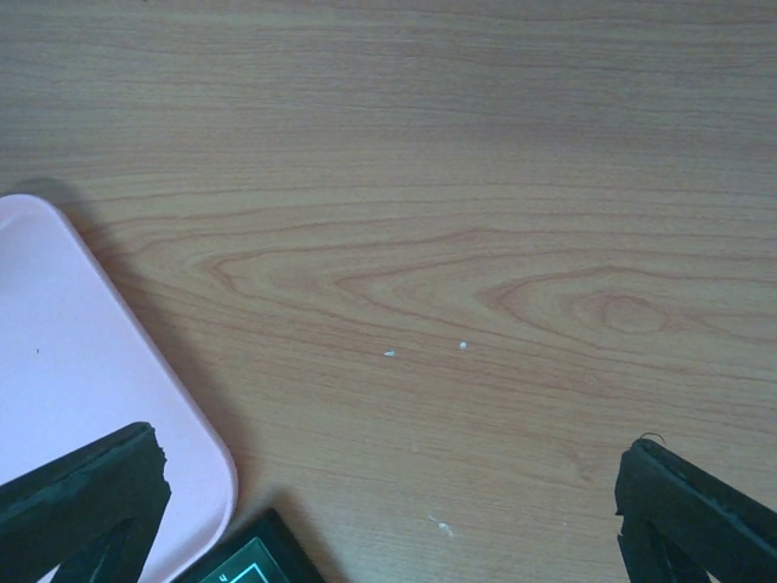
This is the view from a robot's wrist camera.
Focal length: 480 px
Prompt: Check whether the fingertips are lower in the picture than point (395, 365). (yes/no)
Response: yes

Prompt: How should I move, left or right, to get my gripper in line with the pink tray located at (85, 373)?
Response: left

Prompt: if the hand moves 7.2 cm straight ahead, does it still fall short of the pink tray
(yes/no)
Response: yes

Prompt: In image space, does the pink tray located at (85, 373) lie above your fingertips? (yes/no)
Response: yes

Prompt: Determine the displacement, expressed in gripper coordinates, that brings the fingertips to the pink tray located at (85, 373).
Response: 16.5 cm left, 7.7 cm down, 13.3 cm forward

